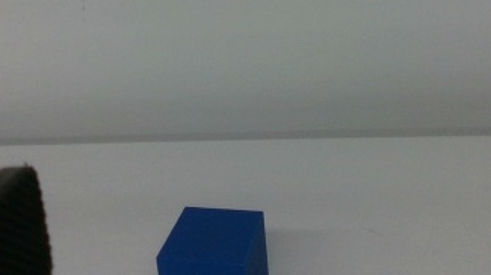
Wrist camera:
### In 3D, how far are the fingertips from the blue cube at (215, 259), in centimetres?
Approximately 27.0 cm.

